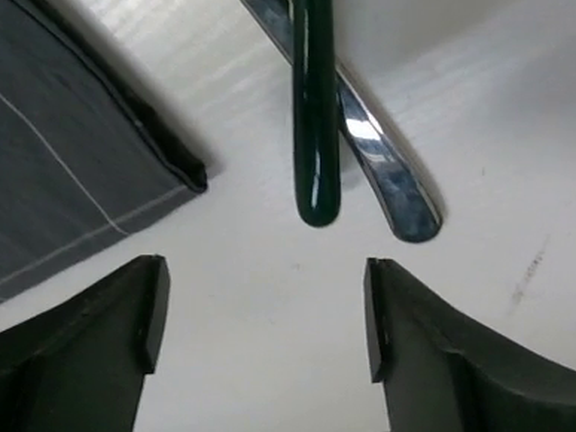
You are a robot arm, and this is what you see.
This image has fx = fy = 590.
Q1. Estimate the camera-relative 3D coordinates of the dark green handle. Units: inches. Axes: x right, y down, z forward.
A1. [0.3, -1.5, 6.5]

